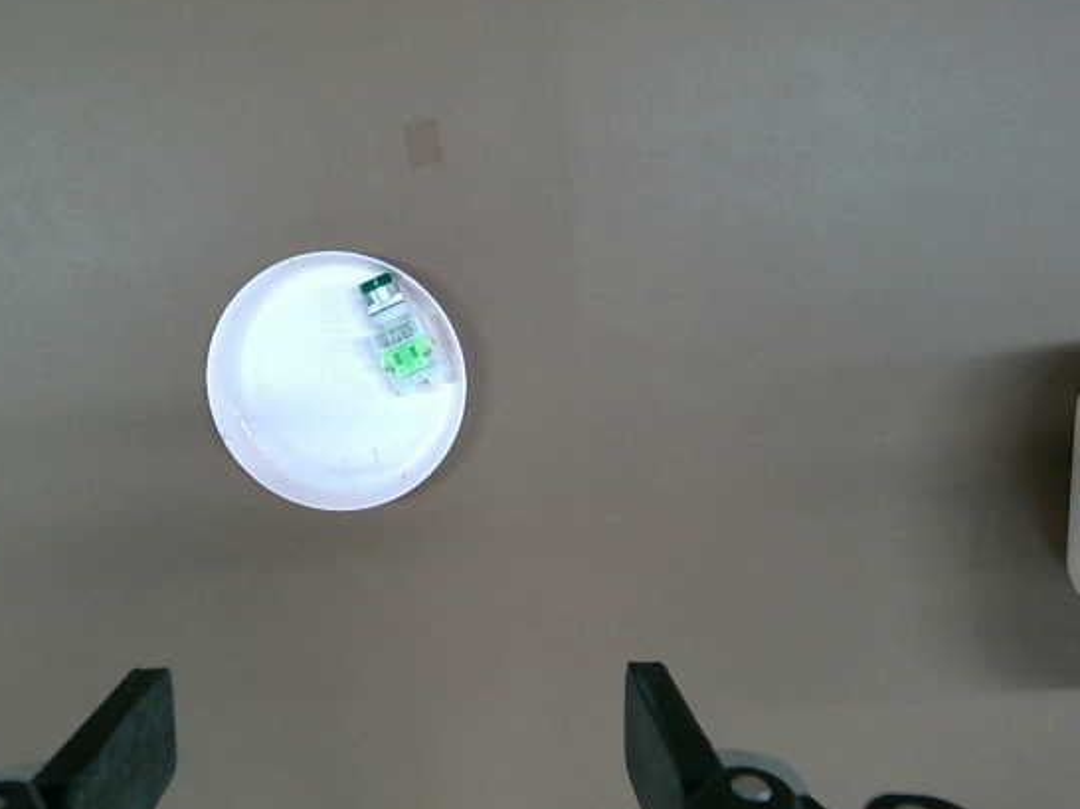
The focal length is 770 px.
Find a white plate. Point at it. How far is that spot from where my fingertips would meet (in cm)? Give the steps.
Where the fingertips would meet: at (405, 682), depth ≈ 16.4 cm
White plate: at (309, 412), depth ≈ 56.1 cm
Ahead = object depth − fingertip depth = 56.1 − 16.4 = 39.7 cm
Right of the fingertips ≈ -9.5 cm
Down from the fingertips ≈ -4.8 cm
Straight-line distance = √(ahead² + right² + down²) = √(39.7² + (-9.5)² + (-4.8)²) = 41.1 cm
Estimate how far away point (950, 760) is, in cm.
57.7
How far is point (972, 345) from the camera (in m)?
0.53
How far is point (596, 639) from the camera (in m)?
0.58
